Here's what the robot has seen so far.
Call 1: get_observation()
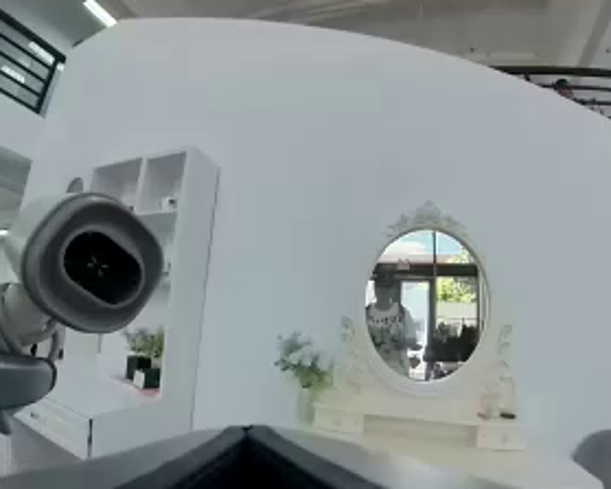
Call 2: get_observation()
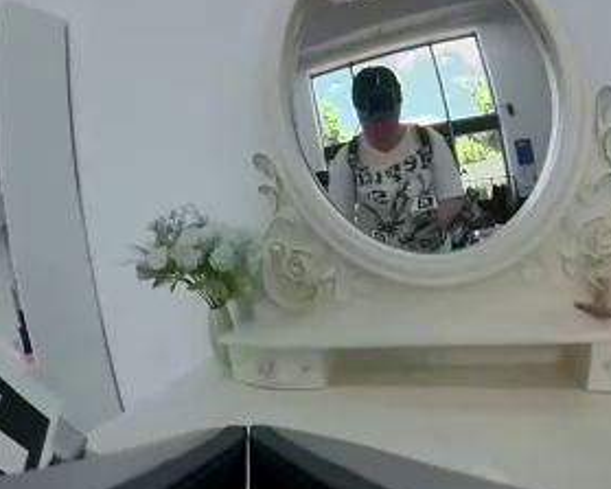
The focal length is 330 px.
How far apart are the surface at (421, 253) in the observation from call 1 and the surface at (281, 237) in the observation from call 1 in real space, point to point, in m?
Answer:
Roughly 0.57 meters
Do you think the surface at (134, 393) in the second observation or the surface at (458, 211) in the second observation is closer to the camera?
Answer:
The surface at (458, 211) in the second observation
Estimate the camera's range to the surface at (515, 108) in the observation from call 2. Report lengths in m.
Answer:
Roughly 0.49 meters
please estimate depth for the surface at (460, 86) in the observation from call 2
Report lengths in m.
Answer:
Roughly 0.52 meters
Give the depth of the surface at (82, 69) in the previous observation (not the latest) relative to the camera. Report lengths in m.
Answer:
Roughly 2.41 meters
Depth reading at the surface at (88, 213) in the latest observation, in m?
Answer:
Roughly 0.86 meters
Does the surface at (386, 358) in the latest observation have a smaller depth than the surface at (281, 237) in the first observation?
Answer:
Yes
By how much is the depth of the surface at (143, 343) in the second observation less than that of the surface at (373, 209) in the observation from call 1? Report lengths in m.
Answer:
0.51 meters
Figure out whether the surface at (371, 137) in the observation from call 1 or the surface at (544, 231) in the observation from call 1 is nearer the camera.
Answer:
The surface at (544, 231) in the observation from call 1
